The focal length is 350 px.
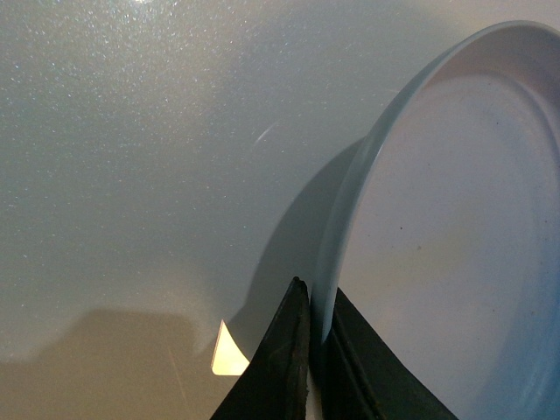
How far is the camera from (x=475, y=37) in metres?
0.102

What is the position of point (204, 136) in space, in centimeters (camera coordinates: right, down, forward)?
(-2.7, -2.8, 12.3)

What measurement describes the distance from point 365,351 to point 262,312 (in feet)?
0.225

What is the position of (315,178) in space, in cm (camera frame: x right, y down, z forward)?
(1.4, -1.5, 14.0)

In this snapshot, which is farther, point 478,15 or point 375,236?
point 478,15

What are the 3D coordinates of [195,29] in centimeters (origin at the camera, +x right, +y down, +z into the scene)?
(-2.9, -6.5, 12.1)

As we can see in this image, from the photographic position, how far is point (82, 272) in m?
0.111

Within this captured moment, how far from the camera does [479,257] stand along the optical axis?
156 millimetres

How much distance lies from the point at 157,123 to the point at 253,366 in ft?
0.281

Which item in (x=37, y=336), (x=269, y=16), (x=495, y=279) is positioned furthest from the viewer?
(x=495, y=279)

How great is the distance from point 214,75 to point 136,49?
0.026m

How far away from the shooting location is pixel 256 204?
5.20 inches

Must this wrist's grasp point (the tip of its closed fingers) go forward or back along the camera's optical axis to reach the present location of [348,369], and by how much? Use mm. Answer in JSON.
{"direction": "back", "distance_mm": 34}

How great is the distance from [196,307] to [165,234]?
0.029 meters

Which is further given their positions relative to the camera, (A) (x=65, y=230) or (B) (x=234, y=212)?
(B) (x=234, y=212)

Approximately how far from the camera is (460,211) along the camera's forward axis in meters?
0.145

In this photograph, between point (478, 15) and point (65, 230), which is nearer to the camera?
point (65, 230)

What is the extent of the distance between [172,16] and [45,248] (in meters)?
0.087

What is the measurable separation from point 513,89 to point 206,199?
13.5 cm

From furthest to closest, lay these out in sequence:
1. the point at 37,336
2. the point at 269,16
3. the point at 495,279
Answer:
the point at 495,279
the point at 269,16
the point at 37,336

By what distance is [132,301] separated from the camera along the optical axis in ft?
0.385

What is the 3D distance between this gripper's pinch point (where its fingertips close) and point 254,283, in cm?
3.7

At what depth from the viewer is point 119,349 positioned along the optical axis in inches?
4.60

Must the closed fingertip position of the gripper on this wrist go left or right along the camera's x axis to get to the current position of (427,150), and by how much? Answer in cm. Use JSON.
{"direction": "right", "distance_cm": 4.7}

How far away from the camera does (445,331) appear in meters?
0.148

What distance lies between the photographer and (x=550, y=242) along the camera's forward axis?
0.597 ft

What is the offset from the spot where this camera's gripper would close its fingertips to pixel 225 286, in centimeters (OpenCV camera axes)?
(-2.9, 0.5, 2.7)
